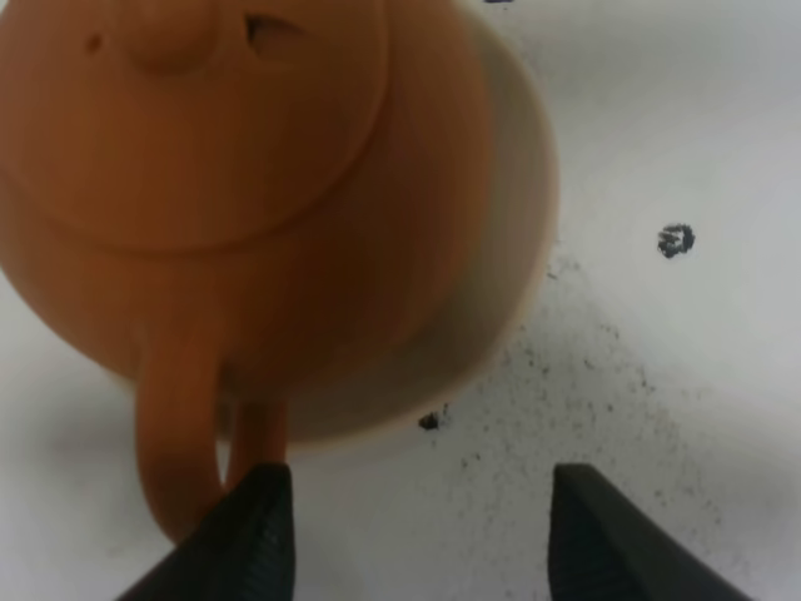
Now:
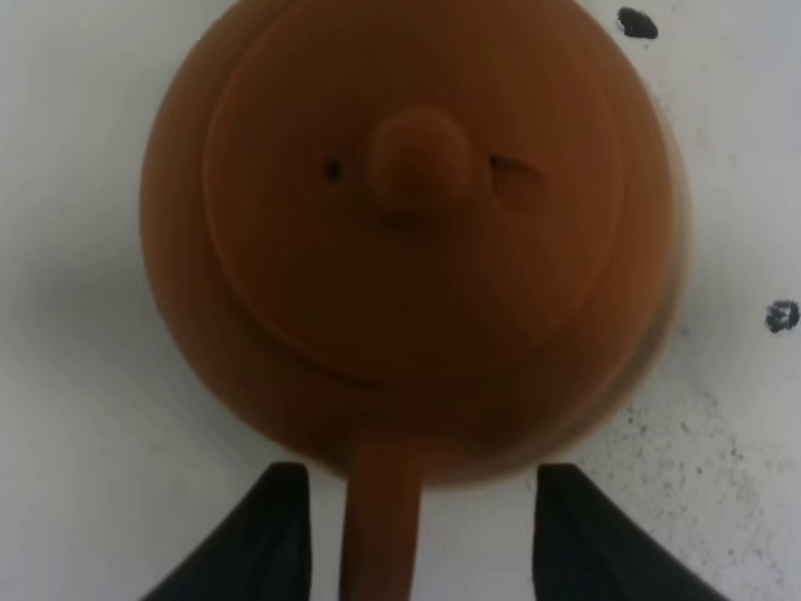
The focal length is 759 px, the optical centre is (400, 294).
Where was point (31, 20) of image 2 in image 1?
out of view
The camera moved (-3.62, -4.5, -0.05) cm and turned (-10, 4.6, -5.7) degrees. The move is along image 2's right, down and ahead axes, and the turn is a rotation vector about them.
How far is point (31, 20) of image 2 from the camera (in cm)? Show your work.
In image 1: out of view, so can't triangulate
Depth by eye ~ 15.4 cm
